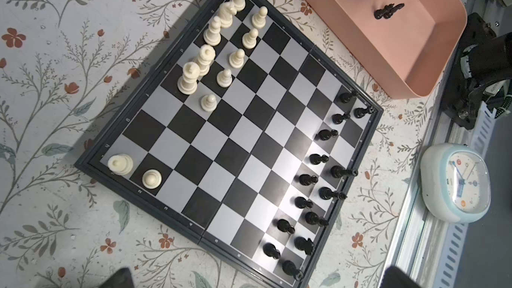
Question: With scissors working down from the picture's top, which of the clock or the black chessman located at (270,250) do they reach first?
Answer: The clock.

Question: After a horizontal flip of the image, would the clock sit on the right side of the black chessman?
Answer: No.

Question: To swap the places of the clock and the black chessman, which way in the image must the clock move, right or left?
Answer: Left.

Question: Sweeping a ruler's edge top-to-bottom across the picture, which object does it meet first, the black chessman or the clock?
Answer: The clock.

